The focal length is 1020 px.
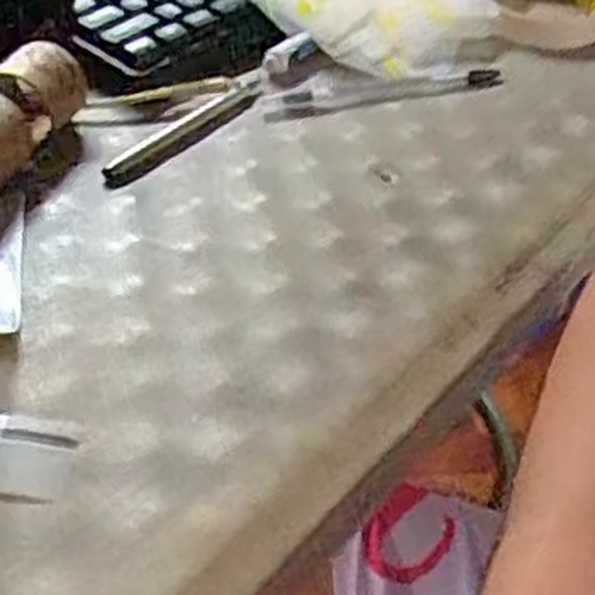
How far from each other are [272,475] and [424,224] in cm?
18.3

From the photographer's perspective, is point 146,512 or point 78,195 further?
point 78,195

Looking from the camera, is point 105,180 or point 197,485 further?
point 105,180

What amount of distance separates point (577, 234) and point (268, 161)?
0.16 m

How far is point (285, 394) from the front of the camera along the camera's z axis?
0.41 m

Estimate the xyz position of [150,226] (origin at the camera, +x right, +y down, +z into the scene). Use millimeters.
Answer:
(-72, -35, 497)

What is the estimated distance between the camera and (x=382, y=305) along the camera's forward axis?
17.93 inches

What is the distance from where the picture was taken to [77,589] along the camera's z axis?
328 mm

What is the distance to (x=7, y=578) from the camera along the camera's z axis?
327 mm

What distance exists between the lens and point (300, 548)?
14.19 inches

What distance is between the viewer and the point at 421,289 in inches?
18.40

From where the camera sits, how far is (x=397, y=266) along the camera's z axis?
0.48 m

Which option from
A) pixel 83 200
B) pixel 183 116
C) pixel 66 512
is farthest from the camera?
pixel 183 116

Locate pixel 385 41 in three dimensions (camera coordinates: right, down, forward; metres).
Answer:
(0.054, -0.158, 0.634)

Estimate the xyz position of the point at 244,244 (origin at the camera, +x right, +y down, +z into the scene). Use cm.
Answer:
(-2.5, -2.5, 48.7)

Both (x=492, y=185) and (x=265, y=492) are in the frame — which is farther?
(x=492, y=185)

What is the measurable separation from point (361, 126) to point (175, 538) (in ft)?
0.98

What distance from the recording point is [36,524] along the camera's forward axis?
346mm

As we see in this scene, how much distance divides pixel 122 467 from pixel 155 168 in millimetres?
204

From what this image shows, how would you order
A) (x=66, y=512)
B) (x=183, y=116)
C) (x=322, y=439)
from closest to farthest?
1. (x=66, y=512)
2. (x=322, y=439)
3. (x=183, y=116)

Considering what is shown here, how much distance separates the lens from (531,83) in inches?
24.94

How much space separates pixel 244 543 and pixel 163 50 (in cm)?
33.9

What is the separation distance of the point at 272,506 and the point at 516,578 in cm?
10.3
